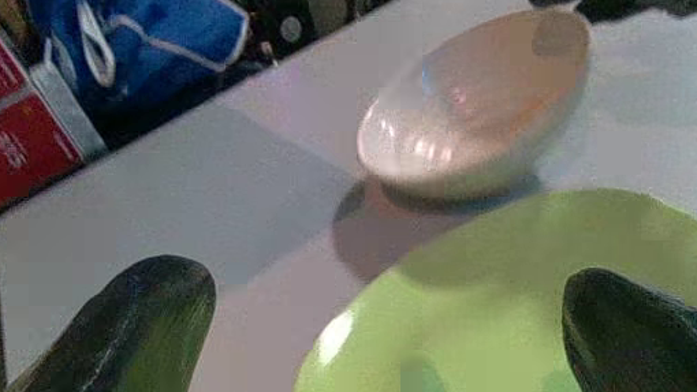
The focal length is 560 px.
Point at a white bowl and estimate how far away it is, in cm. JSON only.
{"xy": [458, 127], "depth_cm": 42.5}
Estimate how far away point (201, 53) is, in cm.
81.6
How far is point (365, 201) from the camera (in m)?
0.417
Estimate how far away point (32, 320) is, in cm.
44.4
